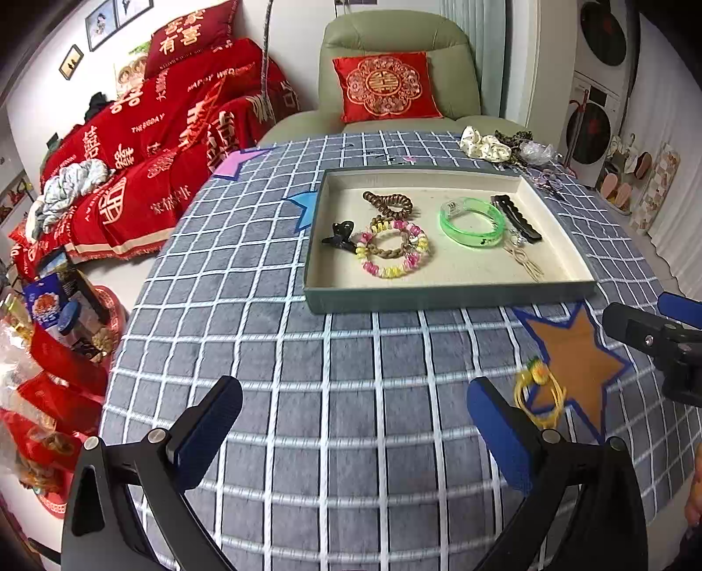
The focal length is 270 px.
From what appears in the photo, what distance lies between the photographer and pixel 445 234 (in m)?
0.279

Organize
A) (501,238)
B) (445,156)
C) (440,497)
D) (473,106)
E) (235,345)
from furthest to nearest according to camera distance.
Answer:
(473,106), (445,156), (501,238), (235,345), (440,497)

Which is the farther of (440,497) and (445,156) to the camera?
(445,156)

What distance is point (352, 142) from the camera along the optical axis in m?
0.473

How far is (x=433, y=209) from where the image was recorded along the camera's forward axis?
309 millimetres

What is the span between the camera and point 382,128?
0.832m

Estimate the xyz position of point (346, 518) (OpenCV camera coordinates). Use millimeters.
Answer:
(-5, 141, 134)

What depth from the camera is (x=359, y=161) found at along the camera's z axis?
411 millimetres

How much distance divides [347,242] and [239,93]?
1.059 metres

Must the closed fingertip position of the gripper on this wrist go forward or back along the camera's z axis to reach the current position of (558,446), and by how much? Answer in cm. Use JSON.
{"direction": "back", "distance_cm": 7.5}

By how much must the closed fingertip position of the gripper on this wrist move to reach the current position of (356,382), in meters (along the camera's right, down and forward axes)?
(0.002, 0.025, 0.063)

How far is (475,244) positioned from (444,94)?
1.103 m

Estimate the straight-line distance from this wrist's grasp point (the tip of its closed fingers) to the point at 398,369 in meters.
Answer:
0.075

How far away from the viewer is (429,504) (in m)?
0.135

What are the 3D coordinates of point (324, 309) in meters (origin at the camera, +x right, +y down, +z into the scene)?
(-0.024, 0.007, 0.224)

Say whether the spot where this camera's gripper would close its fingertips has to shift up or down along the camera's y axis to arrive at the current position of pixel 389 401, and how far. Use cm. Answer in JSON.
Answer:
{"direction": "down", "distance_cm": 3.7}

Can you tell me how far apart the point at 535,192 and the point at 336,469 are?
391mm

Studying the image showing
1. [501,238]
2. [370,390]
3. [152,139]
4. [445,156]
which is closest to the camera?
[370,390]

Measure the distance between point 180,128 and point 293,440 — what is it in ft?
5.630

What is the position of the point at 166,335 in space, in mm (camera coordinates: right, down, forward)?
(-192, 36, 229)

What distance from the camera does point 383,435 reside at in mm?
169

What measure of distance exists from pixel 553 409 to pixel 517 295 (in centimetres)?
10.3

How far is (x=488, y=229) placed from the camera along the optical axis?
28.3cm

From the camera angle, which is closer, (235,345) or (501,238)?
(235,345)

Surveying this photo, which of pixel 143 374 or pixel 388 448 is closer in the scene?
pixel 388 448

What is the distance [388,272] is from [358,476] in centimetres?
17.2

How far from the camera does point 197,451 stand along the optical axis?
0.066 m
